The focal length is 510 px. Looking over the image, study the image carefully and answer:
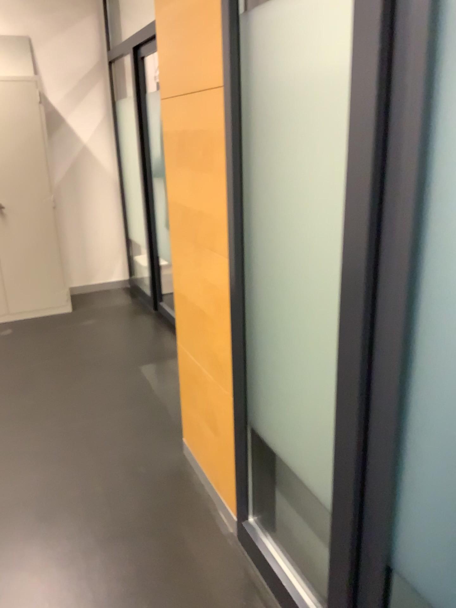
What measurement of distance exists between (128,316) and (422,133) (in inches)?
143

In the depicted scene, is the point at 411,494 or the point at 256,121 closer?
the point at 411,494

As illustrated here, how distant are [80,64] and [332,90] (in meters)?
4.04

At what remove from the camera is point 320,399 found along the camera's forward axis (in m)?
1.25

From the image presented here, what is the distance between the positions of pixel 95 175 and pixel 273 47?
379 cm

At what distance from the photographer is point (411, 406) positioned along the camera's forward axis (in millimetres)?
1000

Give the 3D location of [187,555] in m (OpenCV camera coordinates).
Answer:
(-0.14, 0.93, 1.83)

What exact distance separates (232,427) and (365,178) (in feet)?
3.39

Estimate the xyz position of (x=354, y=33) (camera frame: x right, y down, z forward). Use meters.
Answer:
(0.22, -0.47, 0.90)

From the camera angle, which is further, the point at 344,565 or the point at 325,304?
the point at 344,565

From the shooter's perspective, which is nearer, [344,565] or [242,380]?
[344,565]

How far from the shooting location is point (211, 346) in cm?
188

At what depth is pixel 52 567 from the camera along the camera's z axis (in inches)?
71.1

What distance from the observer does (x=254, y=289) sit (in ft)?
5.00

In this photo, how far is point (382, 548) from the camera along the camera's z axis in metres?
1.14

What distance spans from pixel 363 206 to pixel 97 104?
13.7 ft

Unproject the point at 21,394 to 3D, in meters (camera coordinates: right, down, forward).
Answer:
(-1.22, 0.57, 3.01)

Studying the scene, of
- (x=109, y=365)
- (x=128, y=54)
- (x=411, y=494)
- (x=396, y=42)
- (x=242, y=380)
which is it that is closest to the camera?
(x=396, y=42)

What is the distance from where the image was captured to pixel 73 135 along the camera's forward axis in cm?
456

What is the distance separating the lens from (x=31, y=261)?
420 centimetres

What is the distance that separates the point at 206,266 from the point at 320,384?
713mm

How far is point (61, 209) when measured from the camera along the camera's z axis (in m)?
4.69

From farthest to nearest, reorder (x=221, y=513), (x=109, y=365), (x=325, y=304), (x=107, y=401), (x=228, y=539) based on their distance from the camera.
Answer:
1. (x=109, y=365)
2. (x=107, y=401)
3. (x=221, y=513)
4. (x=228, y=539)
5. (x=325, y=304)
